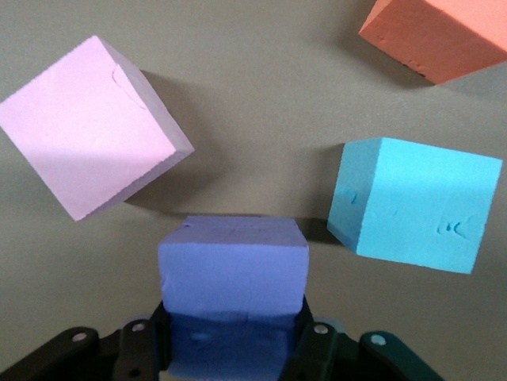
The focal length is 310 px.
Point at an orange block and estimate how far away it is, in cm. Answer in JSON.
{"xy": [447, 40], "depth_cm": 15.1}
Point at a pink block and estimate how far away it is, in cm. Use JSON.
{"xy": [90, 125], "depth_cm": 13.9}
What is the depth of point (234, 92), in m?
0.195
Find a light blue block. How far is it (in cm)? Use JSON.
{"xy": [413, 202], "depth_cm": 14.7}
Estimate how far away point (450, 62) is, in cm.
16.7
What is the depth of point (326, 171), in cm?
20.3
